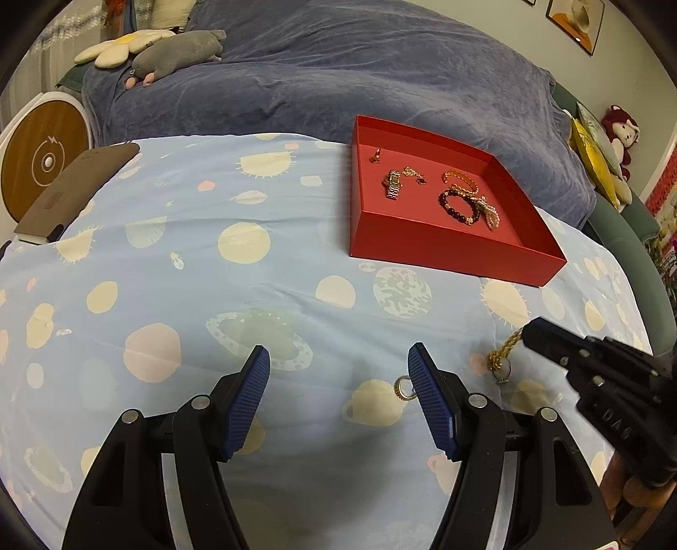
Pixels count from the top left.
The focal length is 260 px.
Is pixel <285, 125> farther from the camera than pixel <251, 158>? -> Yes.
Between pixel <496, 130> and pixel <555, 311>, which is further from where the shot was taken? -> Pixel <496, 130>.
Pixel <288, 501> — depth? -> 10.5 cm.
